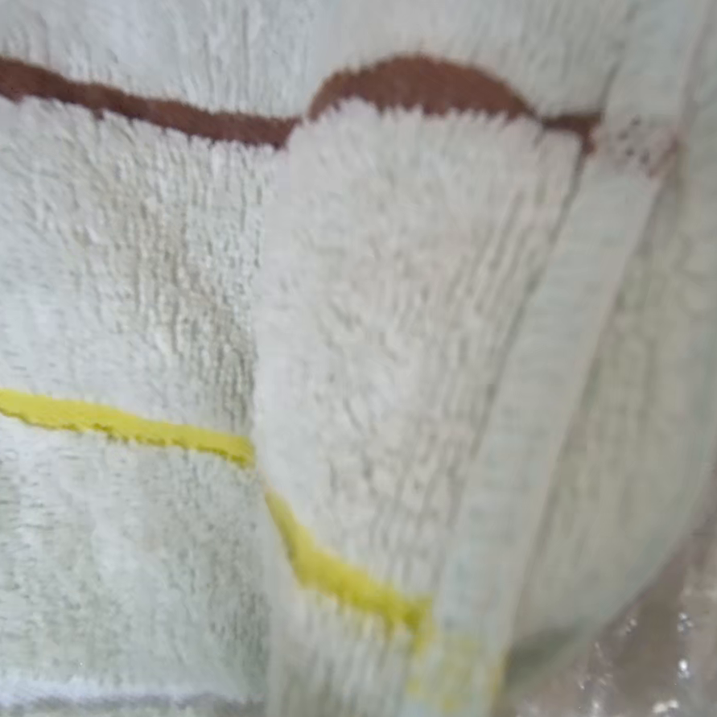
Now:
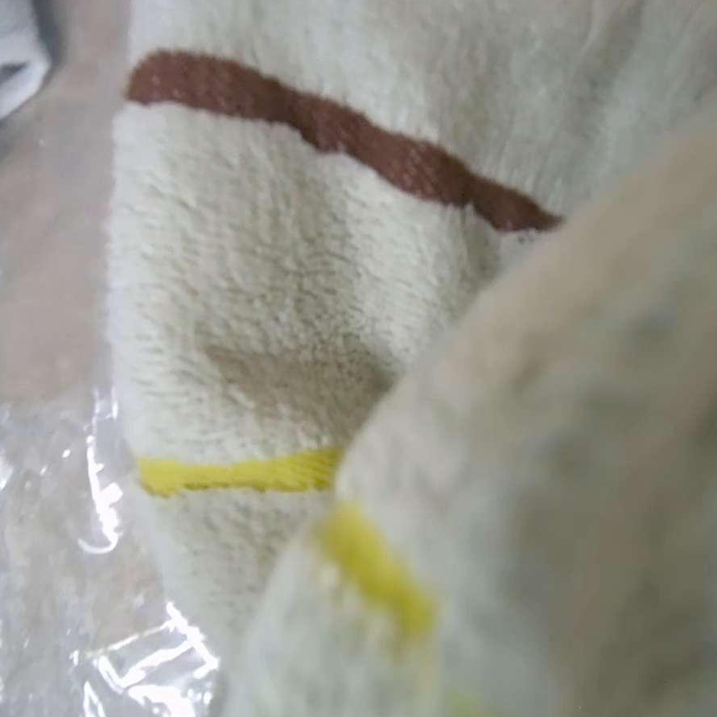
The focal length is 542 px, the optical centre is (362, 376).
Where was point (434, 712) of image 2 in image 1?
moved
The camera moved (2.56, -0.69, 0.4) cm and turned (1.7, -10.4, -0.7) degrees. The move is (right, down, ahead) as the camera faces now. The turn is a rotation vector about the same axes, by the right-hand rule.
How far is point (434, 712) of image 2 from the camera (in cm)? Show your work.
Match in image 1: it moved, so can't triangulate
Depth by eye ≈ 7.5 cm
